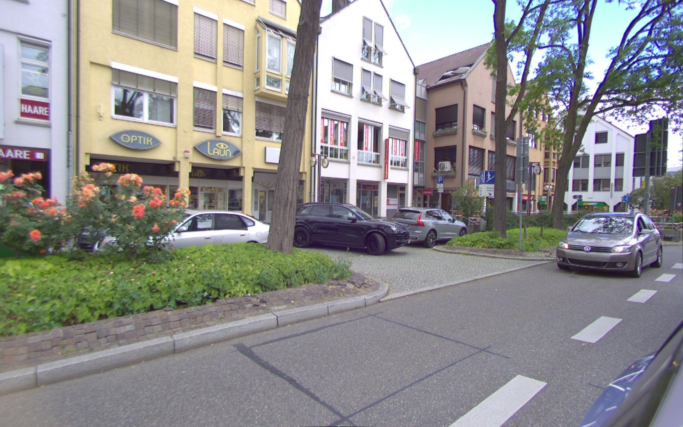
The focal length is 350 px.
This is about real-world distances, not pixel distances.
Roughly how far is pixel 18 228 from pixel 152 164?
14153 millimetres

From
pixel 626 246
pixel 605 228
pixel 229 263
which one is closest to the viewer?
pixel 229 263

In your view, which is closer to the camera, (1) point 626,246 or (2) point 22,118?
(1) point 626,246

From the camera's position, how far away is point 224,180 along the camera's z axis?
66.6 feet

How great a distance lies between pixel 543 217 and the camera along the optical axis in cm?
1993

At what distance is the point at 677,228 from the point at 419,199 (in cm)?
1798

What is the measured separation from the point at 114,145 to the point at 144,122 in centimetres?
154

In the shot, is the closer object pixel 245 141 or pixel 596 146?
pixel 245 141

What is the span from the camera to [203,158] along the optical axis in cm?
1707

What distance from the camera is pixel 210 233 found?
9025mm

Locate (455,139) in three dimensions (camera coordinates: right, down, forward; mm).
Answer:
(9704, -5505, 28809)

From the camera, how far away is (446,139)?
1160 inches

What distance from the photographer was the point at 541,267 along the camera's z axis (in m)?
9.70

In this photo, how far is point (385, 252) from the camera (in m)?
12.5

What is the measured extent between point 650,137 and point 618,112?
6.67 feet

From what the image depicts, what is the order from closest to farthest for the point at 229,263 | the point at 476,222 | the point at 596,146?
the point at 229,263 < the point at 476,222 < the point at 596,146

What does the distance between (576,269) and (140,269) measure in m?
10.1

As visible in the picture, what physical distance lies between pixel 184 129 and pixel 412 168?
17157 mm

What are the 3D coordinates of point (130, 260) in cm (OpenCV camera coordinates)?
(-297, 70, 507)

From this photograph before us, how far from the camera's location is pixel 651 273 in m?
8.81

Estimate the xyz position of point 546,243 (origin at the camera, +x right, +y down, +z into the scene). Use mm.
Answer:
(7722, 1228, 13011)

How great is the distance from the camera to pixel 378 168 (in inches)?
992

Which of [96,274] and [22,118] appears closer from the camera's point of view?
[96,274]
